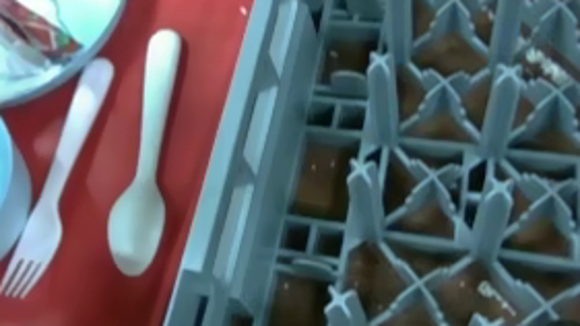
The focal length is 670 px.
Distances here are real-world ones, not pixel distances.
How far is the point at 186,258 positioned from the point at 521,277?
0.544ft

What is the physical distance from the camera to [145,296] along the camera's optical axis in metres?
0.36

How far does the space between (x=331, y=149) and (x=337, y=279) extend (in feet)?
0.25

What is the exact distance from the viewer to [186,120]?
40.2 centimetres

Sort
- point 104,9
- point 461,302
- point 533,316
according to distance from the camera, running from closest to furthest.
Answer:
point 533,316
point 461,302
point 104,9

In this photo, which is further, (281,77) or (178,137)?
(178,137)

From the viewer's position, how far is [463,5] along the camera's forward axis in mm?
376

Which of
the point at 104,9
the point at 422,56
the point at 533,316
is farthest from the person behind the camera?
the point at 104,9

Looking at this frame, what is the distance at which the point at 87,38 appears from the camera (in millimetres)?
438

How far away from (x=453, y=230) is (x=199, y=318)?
0.14m

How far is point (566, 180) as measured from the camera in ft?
1.14

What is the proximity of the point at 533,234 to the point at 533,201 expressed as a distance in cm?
1.6

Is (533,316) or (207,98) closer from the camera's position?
(533,316)

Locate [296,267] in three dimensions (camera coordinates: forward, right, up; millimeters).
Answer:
(344, 2, -52)

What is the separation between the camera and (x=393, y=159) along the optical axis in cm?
36.2

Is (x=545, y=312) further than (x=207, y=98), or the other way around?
(x=207, y=98)

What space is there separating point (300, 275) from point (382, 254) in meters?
0.04

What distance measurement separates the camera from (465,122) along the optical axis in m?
0.36

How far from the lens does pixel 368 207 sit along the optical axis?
30.0 centimetres

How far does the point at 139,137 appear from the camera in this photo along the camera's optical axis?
15.86 inches

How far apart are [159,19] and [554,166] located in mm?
254

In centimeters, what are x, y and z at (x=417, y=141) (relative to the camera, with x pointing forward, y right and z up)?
(35.7, 6.5, 1.2)

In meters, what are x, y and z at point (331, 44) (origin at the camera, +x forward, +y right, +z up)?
(0.398, 0.023, 0.071)
